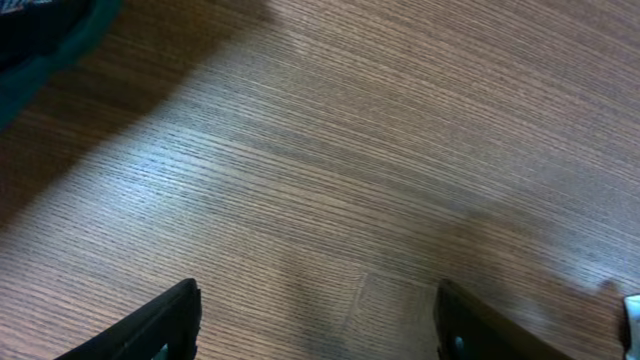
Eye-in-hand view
Tell me how far into the scene the spot at pixel 36,264 sits, measured from the camera. I need it in centimetres. Roughly is fine. Digits only.
16
the spot at pixel 526,208 or the spot at pixel 15,194 nearer to camera
spot at pixel 15,194
Depth reading at the spot at pixel 272,84 in centimetres? Roughly is fine. Digits only.
18
distance camera the spot at pixel 199,188
I need it in centimetres. Roughly is fine. Digits only.
17
Please determine how far apart the spot at pixel 476,231 and the spot at pixel 526,208 are. I need it in centimetres. Roughly is fine. Digits only.
3
distance from camera to the spot at pixel 352,161 in centimetres? Roughly is fine. Digits only.
18
